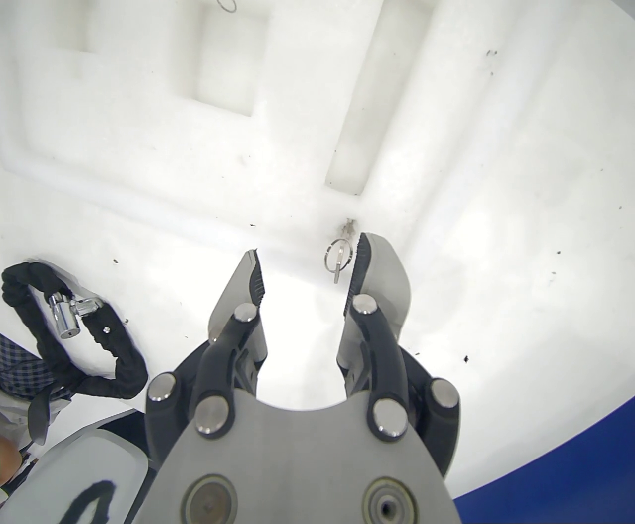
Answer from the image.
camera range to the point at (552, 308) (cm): 17.1
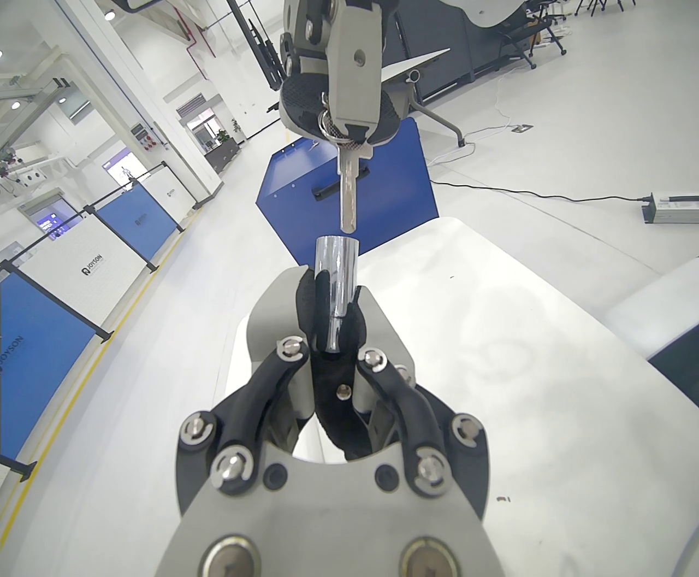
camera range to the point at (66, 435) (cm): 183.8
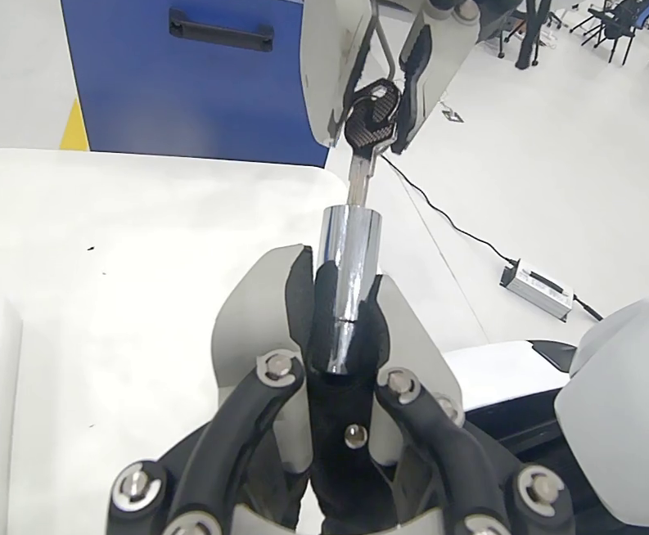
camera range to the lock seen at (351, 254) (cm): 11.1
